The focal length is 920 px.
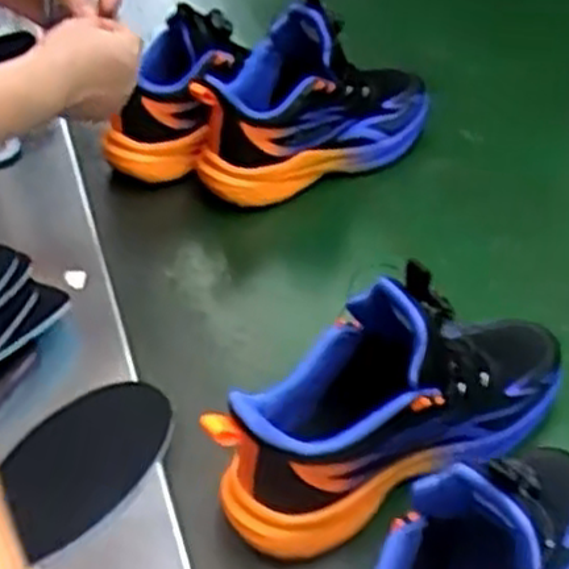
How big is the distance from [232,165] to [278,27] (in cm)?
13.5

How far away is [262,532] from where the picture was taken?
1.821 feet

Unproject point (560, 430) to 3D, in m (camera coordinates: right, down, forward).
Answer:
(0.207, 0.109, 0.679)

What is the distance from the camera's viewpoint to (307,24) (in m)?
0.82

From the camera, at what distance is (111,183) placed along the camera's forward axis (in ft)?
2.88

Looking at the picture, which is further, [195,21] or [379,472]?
[195,21]

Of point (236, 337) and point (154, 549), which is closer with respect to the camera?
point (154, 549)

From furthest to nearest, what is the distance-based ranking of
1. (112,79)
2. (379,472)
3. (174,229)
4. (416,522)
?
(174,229) → (112,79) → (379,472) → (416,522)

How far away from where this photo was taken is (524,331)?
65.1 centimetres

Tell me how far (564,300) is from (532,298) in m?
0.03

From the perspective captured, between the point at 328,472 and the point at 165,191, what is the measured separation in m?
0.41

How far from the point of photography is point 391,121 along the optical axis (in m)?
0.88

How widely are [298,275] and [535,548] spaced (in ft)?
1.39

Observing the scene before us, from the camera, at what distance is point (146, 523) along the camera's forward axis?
57.7 cm

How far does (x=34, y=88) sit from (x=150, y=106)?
0.725 feet

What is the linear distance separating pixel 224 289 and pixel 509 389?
10.97 inches

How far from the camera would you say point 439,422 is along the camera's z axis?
1.800ft

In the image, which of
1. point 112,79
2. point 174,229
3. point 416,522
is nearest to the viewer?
point 416,522

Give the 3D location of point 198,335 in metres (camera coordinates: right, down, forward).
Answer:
(-0.070, 0.041, 0.744)

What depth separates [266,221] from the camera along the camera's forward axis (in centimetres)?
84.0

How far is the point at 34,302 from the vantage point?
71.0cm

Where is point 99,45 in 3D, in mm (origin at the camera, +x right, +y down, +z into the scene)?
(-144, -185, 729)

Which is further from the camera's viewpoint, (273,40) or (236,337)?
(273,40)
